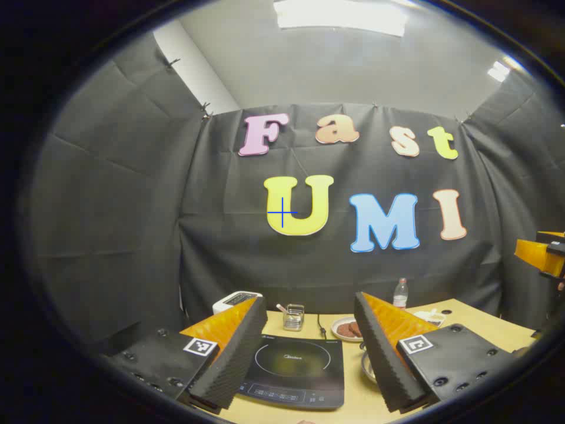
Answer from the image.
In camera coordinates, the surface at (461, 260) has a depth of 0.657 m.
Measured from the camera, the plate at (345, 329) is 0.596 m away.
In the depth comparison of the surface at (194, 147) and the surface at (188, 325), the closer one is the surface at (188, 325).
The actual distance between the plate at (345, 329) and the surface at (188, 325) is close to 0.888 m.
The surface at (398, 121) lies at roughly 0.949 m from the camera.
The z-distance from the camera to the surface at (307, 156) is 0.995 m.
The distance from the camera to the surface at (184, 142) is 1.037 m.
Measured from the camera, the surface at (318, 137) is 1.014 m away.
